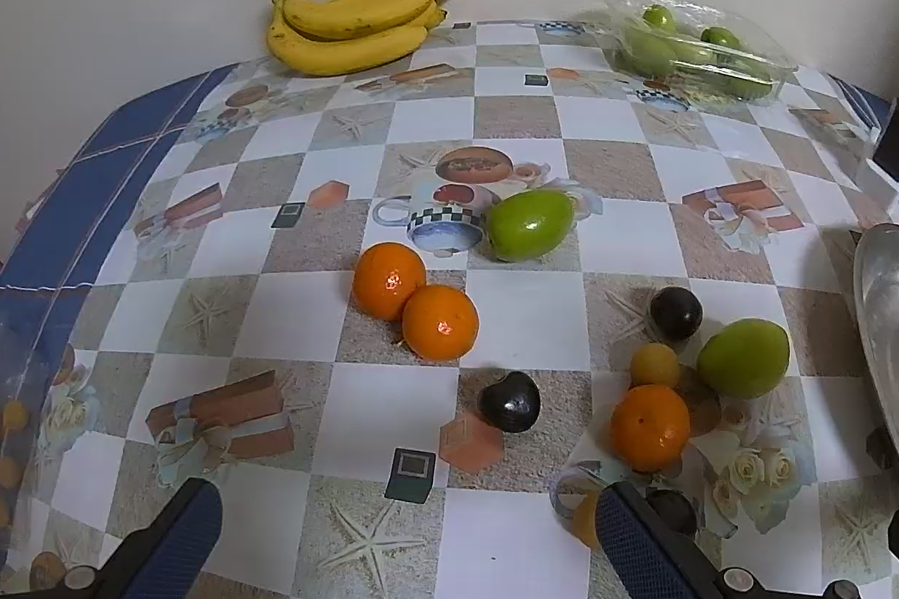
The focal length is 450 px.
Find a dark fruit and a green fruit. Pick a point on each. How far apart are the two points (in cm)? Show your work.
Dark fruit: at (508, 404), depth ≈ 18.6 cm
Green fruit: at (745, 358), depth ≈ 16.2 cm
Gap in the image plane ≈ 11.2 cm
Depth gap = 18.6 - 16.2 = 2.4 cm
Distance = sqrt(gap in the image plane^2 + depth gap^2) = sqrt(11.2^2 + 2.4^2) = 11.5 cm
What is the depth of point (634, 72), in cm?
32.1
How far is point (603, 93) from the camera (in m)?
0.306
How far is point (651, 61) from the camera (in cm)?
29.5
